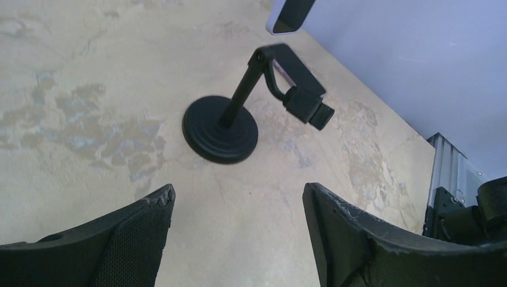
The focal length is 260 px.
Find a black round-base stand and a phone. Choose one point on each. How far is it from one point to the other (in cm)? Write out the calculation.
Black round-base stand: pixel (224, 143), depth ≈ 35.0 cm
Phone: pixel (289, 21), depth ≈ 30.8 cm
Offset across the image ≈ 16.9 cm
Depth offset = 35.0 - 30.8 = 4.2 cm
Straight-line distance = √(offset across the image² + depth offset²) = √(16.9² + 4.2²) = 17.4 cm
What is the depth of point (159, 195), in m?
0.127
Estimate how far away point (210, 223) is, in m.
0.302
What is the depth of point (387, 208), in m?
0.447
